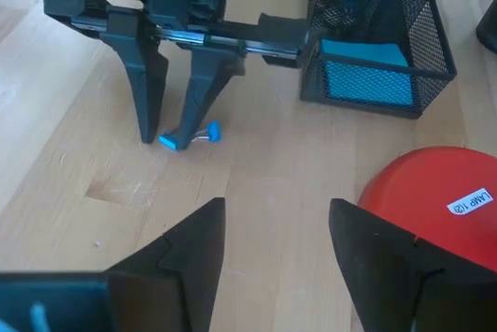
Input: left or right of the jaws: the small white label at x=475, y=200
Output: I'm going with right.
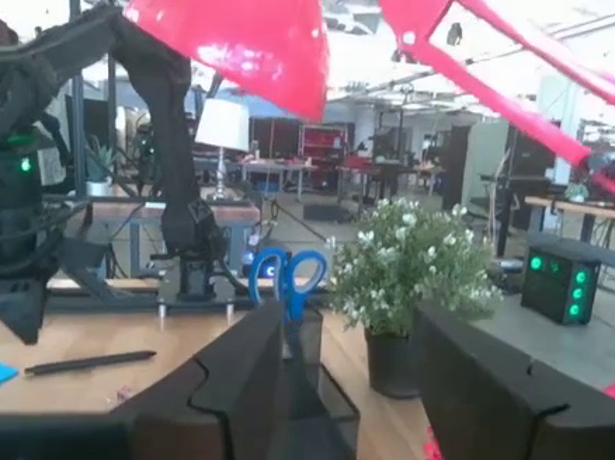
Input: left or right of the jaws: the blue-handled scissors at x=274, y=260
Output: I'm going with left.
